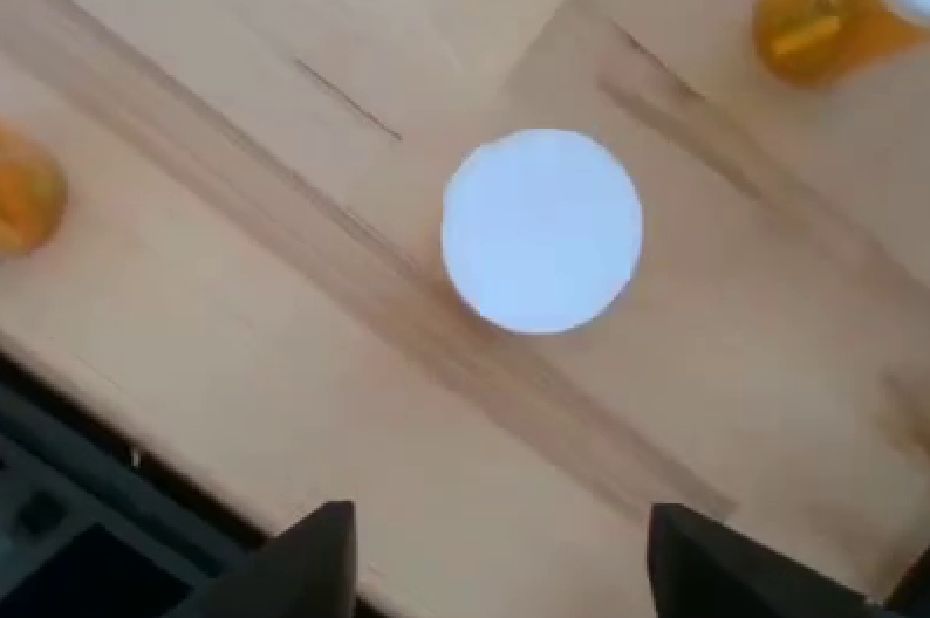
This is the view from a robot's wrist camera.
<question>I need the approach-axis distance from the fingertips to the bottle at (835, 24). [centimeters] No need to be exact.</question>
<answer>Only counting the approach direction, the bottle at (835, 24) is forward of the fingertip plane by 13 cm.</answer>
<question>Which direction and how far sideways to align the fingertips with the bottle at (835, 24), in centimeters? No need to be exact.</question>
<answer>In the left-right direction, the bottle at (835, 24) is displaced from the claw by 10 cm to the right.</answer>
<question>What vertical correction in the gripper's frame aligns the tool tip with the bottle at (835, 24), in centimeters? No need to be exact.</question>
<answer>The up/down offset of the bottle at (835, 24) from the tool axis, in the end effector's frame, is 8 cm up.</answer>
